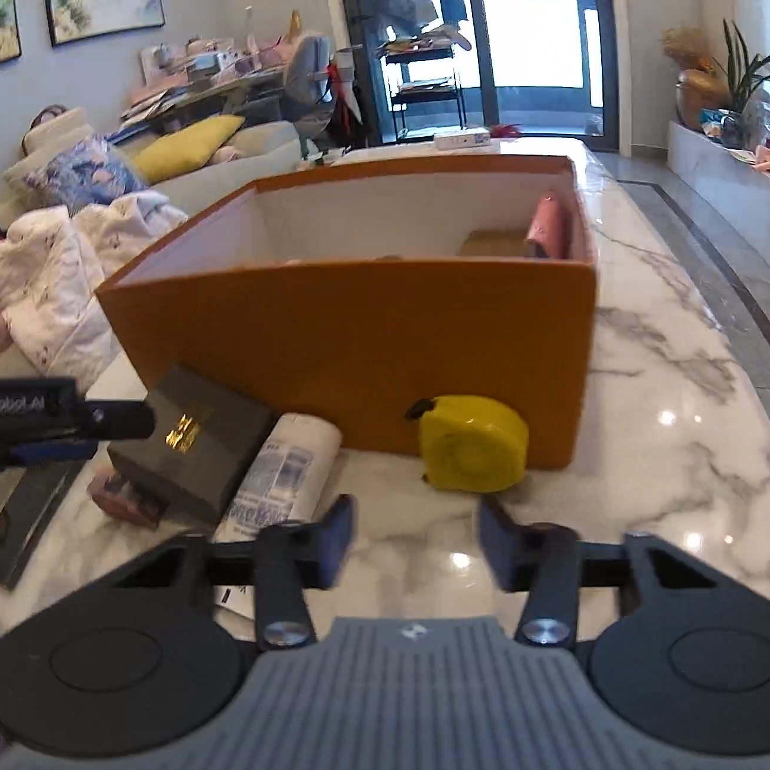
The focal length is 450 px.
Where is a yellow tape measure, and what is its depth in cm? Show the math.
Location: (472, 445)
Opposite edges: (418, 444), (528, 444)
Size in the image = 528 - 418 = 110 px
Physical size ≈ 5.2 cm
Depth = focal length * physical size / size in the image = 450 * 5.2 / 110 = 21.3 cm
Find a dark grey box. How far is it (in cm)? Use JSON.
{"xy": [193, 442], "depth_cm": 22.3}
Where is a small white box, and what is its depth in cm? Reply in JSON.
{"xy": [459, 138], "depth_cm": 86.3}
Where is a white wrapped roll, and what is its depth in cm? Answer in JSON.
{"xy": [283, 467], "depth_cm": 22.3}
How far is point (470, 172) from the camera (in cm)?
33.1
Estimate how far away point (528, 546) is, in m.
0.093
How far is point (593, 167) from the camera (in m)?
0.679
